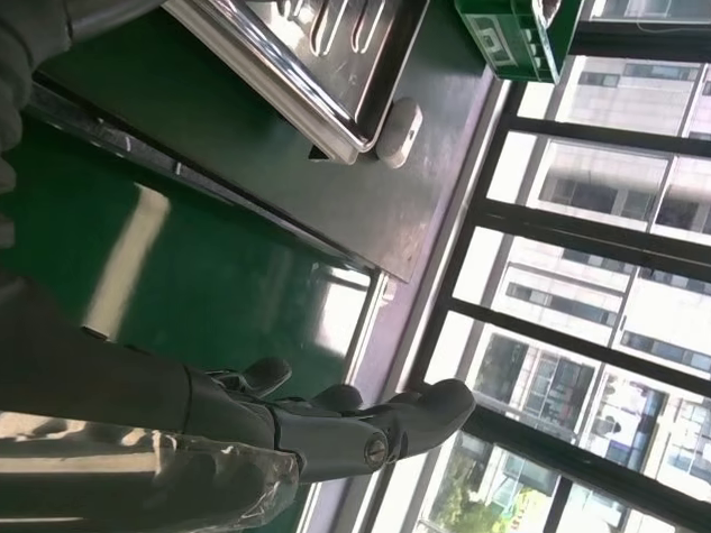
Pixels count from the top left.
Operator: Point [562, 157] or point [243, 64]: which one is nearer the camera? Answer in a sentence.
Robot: Comparing point [562, 157] and point [243, 64], the smaller distance from the camera belongs to point [243, 64].
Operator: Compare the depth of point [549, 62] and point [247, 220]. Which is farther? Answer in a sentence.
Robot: Between point [549, 62] and point [247, 220], the object deeper in the scene is point [549, 62].
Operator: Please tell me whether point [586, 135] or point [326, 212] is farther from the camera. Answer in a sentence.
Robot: Between point [586, 135] and point [326, 212], the object deeper in the scene is point [586, 135].
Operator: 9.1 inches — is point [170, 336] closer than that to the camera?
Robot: No.
